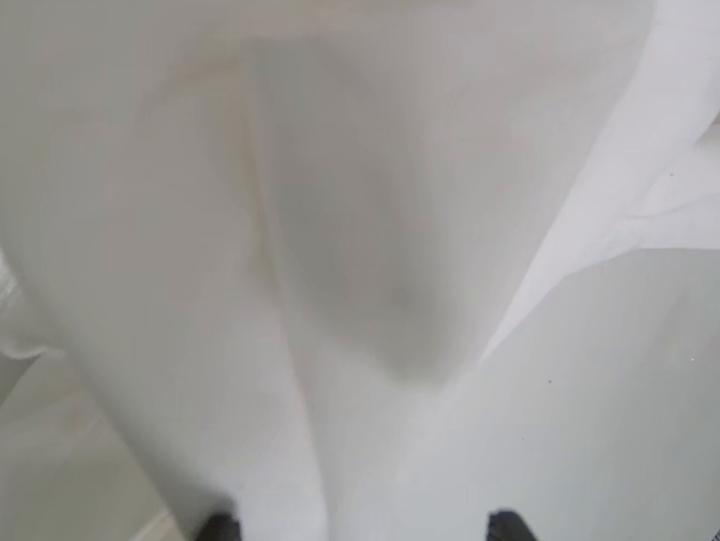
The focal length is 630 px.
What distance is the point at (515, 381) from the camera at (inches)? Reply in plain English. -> 11.4 inches or so.
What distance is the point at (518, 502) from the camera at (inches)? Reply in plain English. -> 14.1 inches or so.
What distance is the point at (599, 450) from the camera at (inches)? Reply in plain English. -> 15.1 inches or so.
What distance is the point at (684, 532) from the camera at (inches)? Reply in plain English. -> 23.9 inches or so.
